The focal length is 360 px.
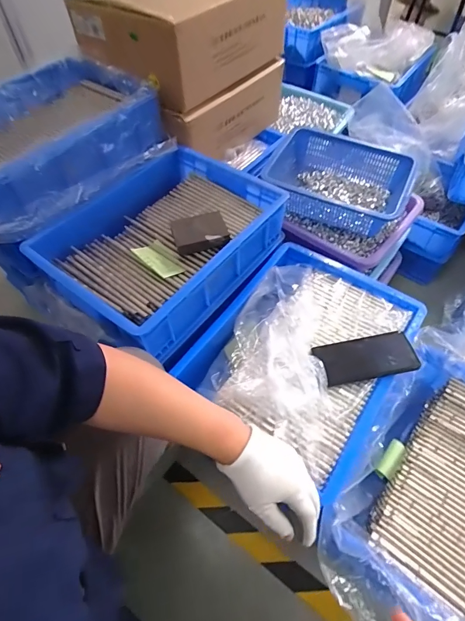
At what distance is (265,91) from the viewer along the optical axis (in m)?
0.914

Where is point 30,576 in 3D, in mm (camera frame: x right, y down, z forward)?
(-125, 165, 222)

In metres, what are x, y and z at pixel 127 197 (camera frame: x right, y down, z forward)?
(-0.207, -0.222, 0.708)

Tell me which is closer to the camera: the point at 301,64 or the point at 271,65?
the point at 271,65

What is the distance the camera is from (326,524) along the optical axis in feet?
1.686

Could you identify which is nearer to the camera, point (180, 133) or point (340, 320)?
point (340, 320)

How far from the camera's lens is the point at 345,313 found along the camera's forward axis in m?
0.663

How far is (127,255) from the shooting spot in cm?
64.4

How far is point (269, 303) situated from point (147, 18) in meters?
0.530

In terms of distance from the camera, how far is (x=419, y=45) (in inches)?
47.49

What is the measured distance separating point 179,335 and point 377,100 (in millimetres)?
954

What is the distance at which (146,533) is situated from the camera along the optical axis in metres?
0.731

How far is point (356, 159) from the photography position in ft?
2.913

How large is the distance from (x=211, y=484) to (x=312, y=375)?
376mm

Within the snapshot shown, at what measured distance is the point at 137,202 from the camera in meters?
0.721

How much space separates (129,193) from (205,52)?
0.313 m

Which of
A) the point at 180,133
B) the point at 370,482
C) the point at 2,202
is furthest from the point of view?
the point at 180,133

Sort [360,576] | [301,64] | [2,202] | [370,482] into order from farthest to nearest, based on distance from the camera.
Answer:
[301,64] → [370,482] → [2,202] → [360,576]

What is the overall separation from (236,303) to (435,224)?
639mm

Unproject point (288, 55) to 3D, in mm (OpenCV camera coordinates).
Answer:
(195, -878, 1235)

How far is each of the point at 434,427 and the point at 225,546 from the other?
46.8cm

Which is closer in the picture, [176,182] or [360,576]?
[360,576]

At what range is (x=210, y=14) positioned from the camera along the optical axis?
646 mm
